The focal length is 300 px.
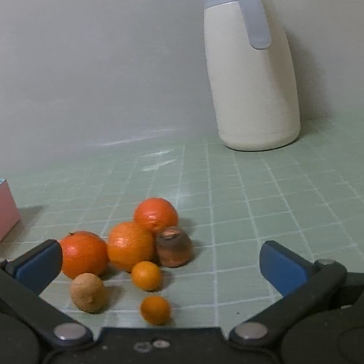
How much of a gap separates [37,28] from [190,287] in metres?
0.543

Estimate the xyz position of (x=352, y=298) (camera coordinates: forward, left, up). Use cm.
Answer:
(7.9, -5.2, -3.6)

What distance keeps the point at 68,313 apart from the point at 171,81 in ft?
1.387

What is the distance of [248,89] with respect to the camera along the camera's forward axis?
380 mm

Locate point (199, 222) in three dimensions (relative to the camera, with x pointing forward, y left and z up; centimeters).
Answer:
(28.4, -1.7, -3.7)

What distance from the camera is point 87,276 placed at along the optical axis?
19.4cm

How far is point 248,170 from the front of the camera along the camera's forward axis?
36.8 cm

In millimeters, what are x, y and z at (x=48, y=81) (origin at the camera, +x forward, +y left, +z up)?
(529, 257, 193)

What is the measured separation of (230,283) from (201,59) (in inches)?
15.91

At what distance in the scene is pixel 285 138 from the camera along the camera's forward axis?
1.340 ft

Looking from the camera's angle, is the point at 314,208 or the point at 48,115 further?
the point at 48,115

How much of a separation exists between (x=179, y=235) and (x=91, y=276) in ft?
0.233

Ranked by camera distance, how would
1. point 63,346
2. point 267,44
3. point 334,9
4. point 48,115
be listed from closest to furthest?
1. point 63,346
2. point 267,44
3. point 334,9
4. point 48,115

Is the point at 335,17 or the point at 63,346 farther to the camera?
the point at 335,17

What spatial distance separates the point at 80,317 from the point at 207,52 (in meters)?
0.366

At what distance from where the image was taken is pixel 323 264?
0.090m

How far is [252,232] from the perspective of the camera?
0.821 feet

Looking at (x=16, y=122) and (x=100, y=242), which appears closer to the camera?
(x=100, y=242)

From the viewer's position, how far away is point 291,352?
0.050 metres

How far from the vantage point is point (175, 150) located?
0.493m

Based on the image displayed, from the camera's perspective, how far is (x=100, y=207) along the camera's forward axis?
0.352 meters

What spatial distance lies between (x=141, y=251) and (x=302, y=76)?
43.1 cm

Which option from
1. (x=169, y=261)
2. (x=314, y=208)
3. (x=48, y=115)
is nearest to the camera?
(x=169, y=261)
